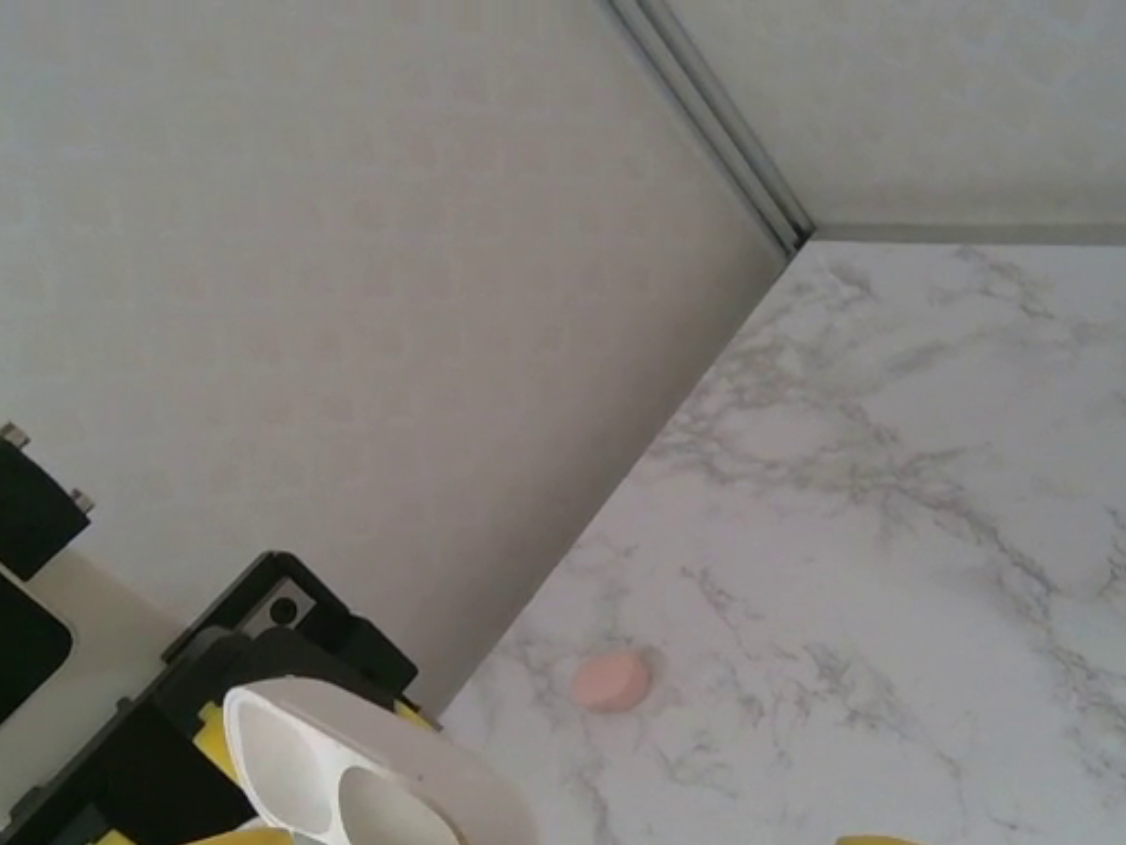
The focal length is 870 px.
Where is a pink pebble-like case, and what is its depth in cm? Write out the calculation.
Position in the image: (609, 680)
Edges: (574, 680), (653, 680)
Size in the image = 653 - 574 = 79 px
Physical size ~ 6.0 cm
Depth = focal length * physical size / size in the image = 870 * 6.0 / 79 = 66.1 cm
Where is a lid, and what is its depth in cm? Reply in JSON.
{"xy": [386, 808], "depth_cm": 11.4}
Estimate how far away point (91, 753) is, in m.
0.161
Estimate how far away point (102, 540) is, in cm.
65.4
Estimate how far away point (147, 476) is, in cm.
65.6
